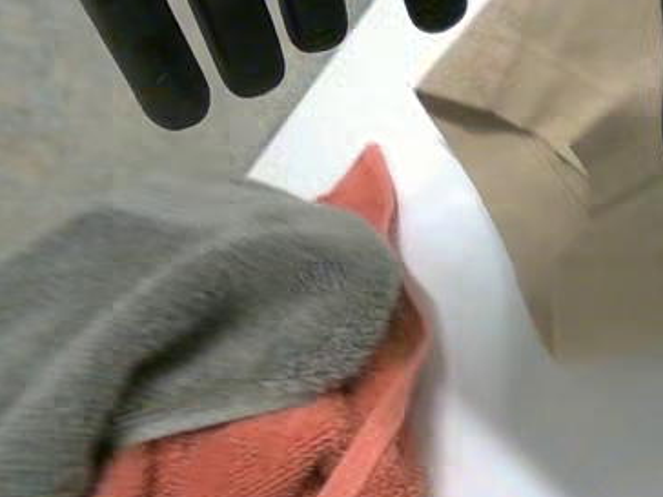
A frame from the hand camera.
lens-to-point at (281, 477) distance:
22.0cm
range to the point at (294, 303):
24.4cm
the point at (314, 128)/the point at (155, 192) closer to camera:
The point at (155, 192)
direct distance the point at (408, 152)–the point at (281, 477):
21.8cm
greater camera distance (the point at (350, 40), the point at (408, 152)):
The point at (350, 40)
camera-to-point at (587, 406) distance:
21.2cm
